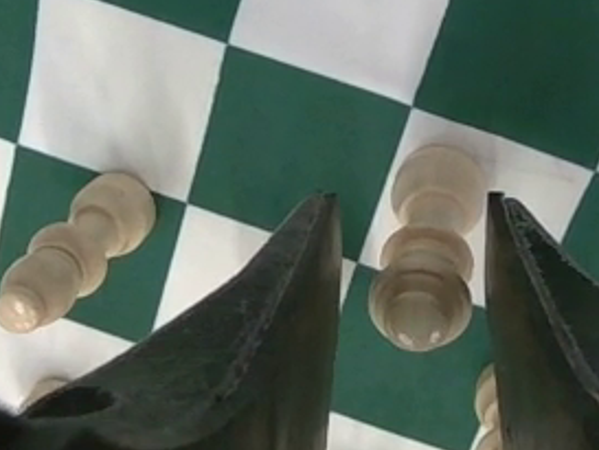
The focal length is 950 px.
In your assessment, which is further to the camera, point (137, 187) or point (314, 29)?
point (137, 187)

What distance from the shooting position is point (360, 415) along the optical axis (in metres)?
0.213

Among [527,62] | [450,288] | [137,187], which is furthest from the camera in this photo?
[137,187]

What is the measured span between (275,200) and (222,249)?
1.7 centimetres

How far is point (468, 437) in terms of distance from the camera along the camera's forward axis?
0.687 ft

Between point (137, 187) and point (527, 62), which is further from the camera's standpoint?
point (137, 187)

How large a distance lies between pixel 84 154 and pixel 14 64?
0.074 ft

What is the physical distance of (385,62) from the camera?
0.576 ft

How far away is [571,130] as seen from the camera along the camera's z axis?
0.173 m

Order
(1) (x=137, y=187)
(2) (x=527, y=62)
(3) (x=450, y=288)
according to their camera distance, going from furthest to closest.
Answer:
(1) (x=137, y=187), (2) (x=527, y=62), (3) (x=450, y=288)

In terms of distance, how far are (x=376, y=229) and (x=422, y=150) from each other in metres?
0.020

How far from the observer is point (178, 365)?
8.8cm

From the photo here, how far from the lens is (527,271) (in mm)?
108

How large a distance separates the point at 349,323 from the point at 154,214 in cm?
4.6

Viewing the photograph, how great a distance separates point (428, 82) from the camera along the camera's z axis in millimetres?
175

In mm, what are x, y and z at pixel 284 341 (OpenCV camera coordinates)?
(-1, 11, 95)

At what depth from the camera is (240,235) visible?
200 mm

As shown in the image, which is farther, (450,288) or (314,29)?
(314,29)

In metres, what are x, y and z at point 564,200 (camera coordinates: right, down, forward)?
(0.052, -0.005, 0.180)

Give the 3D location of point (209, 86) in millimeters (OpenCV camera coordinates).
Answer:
(-17, -27, 186)

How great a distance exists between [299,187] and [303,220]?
0.058 m

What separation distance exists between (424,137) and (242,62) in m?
0.038

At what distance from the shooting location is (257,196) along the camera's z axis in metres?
0.195
